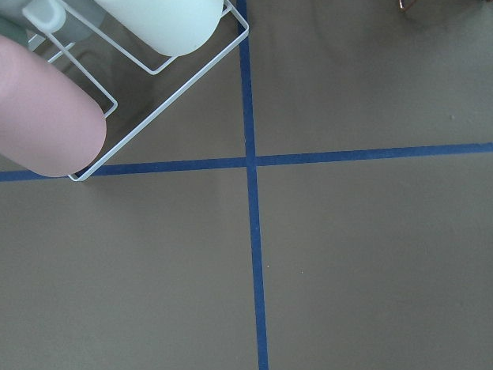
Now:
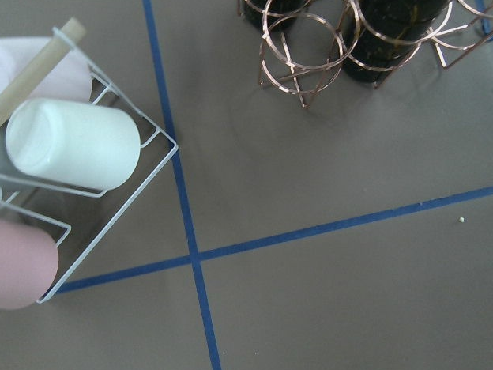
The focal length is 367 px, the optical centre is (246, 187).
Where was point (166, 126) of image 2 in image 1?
[238, 6]
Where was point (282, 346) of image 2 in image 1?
[330, 270]
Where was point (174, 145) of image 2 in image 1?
[246, 29]
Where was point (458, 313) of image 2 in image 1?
out of view
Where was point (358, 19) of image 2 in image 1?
out of view
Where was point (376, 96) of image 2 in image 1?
[486, 11]
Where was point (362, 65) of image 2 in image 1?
out of view
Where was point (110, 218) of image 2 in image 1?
[162, 102]
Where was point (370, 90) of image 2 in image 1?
[480, 2]
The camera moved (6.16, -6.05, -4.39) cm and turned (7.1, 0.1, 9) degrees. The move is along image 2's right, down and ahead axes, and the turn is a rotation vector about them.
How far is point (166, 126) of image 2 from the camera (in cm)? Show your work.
In image 1: (238, 6)
Lens distortion: small
Without the rotation = (238, 6) rotated by (-7.1, -0.1, -9) degrees = (214, 63)
Shift in y = 63 − 126 = -63 px
Pixels from centre = 63 − 187 = -124 px
Depth = (focal length × move down − pixels from centre × move ahead) ÷ shift = (367 × (-6.05) − (-124) × (-4.39)) ÷ (-63) = (-2220.35 − 544.36) ÷ (-63) = -2764.71 ÷ (-63) = 43.9 cm
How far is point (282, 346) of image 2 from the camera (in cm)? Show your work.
In image 1: (330, 270)
Lens distortion: small
Without the rotation = (330, 270) rotated by (-7.1, -0.1, -9) degrees = (348, 304)
Shift in x = 348 − 282 = 66 px
Pixels from centre = 348 − 246 = 102 px
Depth = (focal length × move right − pixels from centre × move ahead) ÷ shift = (367 × 6.16 − 102 × (-4.39)) ÷ 66 = (2260.72 − (-447.78)) ÷ 66 = 2708.5 ÷ 66 = 41.0 cm
